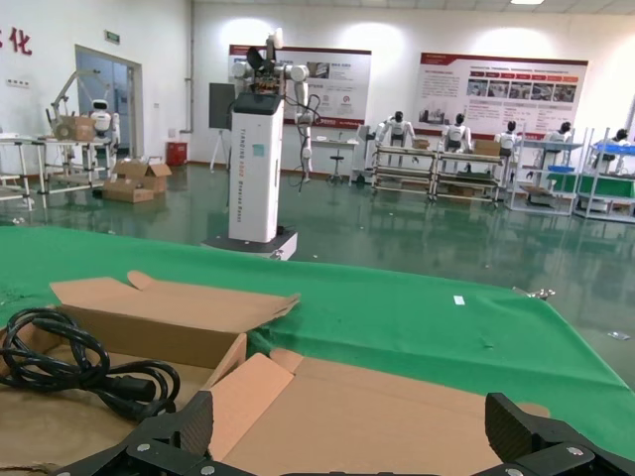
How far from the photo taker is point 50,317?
1.411ft

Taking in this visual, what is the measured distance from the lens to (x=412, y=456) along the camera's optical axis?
0.335 metres

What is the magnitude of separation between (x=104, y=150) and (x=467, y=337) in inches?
227.08

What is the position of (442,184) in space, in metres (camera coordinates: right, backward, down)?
(1.865, -5.922, -0.846)

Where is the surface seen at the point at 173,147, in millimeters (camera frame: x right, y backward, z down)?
(-2569, -6796, -1635)

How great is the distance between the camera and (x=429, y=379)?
0.468 meters

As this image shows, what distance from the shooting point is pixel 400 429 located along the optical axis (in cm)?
36.9

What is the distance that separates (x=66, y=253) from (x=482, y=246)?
3.765m

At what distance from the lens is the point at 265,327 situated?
554 mm

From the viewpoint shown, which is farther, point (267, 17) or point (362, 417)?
point (267, 17)

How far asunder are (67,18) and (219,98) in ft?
7.484

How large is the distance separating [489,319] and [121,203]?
476.9cm

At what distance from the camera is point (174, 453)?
107 mm

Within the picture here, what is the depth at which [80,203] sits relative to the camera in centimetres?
447.9

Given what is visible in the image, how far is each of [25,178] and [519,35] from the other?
693.6cm

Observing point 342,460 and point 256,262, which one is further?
point 256,262

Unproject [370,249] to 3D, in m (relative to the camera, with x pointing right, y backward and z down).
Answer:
(0.470, -3.599, 0.083)

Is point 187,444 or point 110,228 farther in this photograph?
point 110,228

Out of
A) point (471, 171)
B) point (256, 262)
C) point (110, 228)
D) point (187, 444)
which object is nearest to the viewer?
point (187, 444)

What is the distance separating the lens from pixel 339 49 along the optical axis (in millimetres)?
6245

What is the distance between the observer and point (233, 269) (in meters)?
0.780

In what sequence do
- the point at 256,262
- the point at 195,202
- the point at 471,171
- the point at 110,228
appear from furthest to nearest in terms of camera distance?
the point at 471,171 > the point at 195,202 > the point at 110,228 > the point at 256,262

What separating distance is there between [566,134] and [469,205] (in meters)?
1.843
